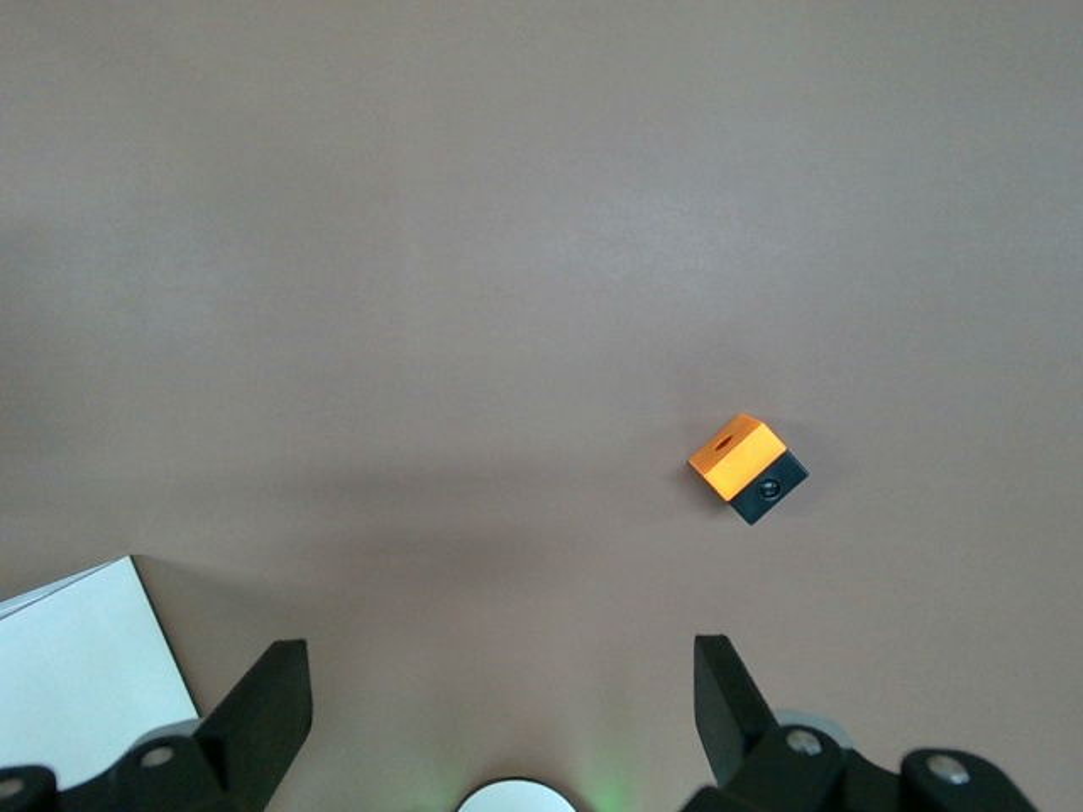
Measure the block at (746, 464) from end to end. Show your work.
Physical span ~ 8.7 cm
Edge pixels: (717, 432), (779, 499)
Span in the image = sqrt((779 - 717)**2 + (499 - 432)**2) = 91 px
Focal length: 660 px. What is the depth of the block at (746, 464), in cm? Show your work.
Distance = focal length * physical span / span in the image = 660 * 8.7 / 91 = 63.1 cm
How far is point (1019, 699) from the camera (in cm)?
67.3
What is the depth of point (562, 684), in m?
0.685
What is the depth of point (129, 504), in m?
0.672
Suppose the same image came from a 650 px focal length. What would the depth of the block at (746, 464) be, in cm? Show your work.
Distance = focal length * physical span / span in the image = 650 * 8.7 / 91 = 62.1 cm
